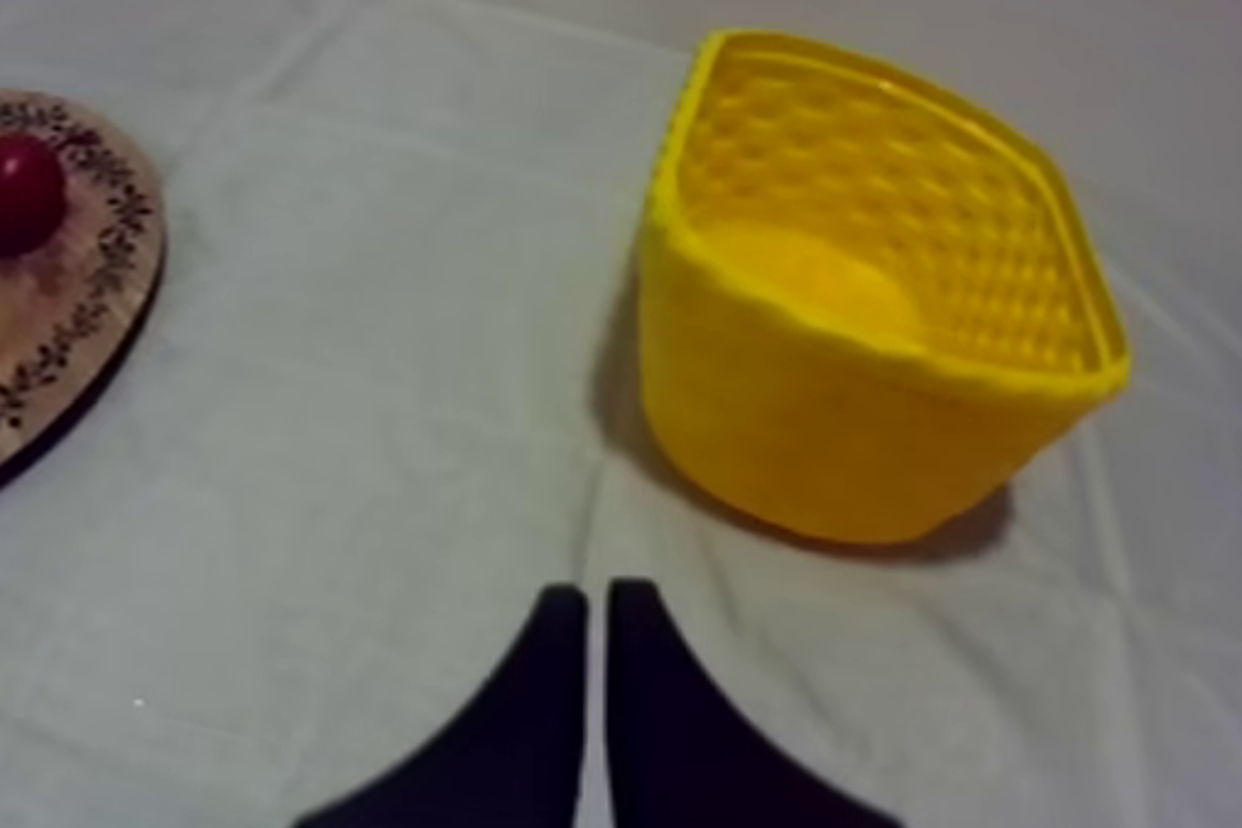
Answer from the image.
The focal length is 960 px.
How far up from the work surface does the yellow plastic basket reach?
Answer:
0.107 m
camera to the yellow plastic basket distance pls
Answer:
0.463 m
